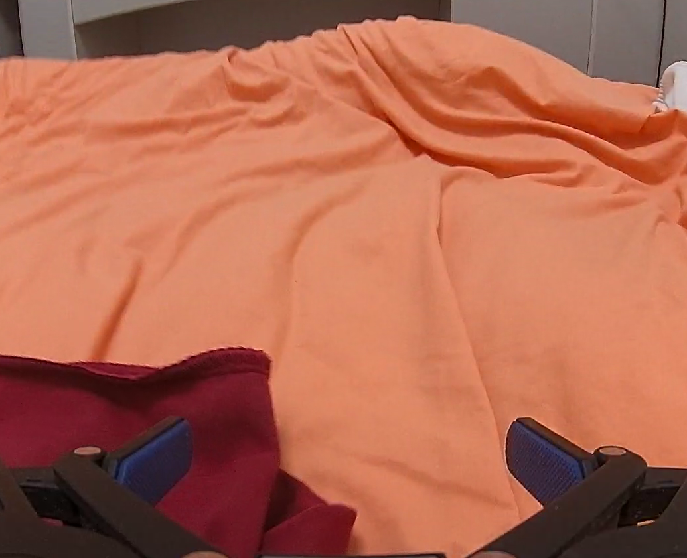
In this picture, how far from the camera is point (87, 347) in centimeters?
27.8 cm
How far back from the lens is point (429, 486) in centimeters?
19.8 cm
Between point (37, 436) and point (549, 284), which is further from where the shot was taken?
Point (549, 284)
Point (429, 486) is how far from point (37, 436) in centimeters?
18.5 cm
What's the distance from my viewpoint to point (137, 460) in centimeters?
9.7 cm
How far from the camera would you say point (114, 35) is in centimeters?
162.6 cm
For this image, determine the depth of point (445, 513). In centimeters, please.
18.5 cm
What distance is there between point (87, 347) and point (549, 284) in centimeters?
28.9 cm
